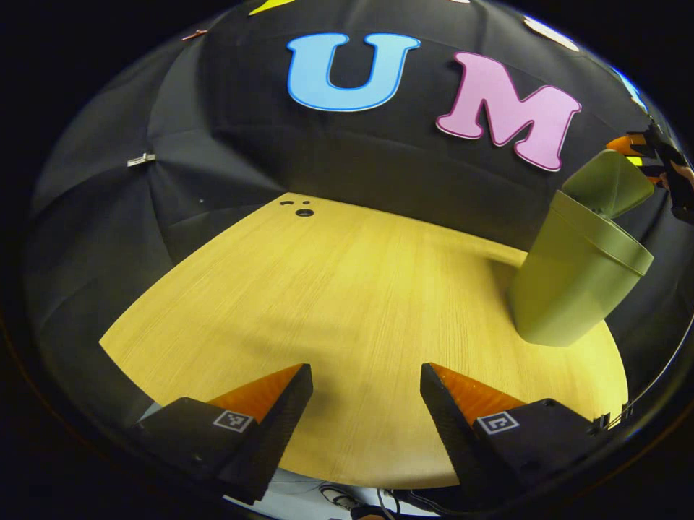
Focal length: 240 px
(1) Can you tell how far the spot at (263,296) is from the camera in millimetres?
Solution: About 377 mm from the camera.
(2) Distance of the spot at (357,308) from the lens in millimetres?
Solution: About 378 mm from the camera.
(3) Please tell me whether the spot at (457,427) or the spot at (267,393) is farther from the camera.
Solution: The spot at (267,393) lies farther out.
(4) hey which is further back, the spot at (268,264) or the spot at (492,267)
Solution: The spot at (492,267).
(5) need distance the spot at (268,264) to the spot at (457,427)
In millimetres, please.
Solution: Straight line: 438 mm.
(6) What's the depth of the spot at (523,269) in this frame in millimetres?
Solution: The camera is 394 mm from the spot at (523,269).
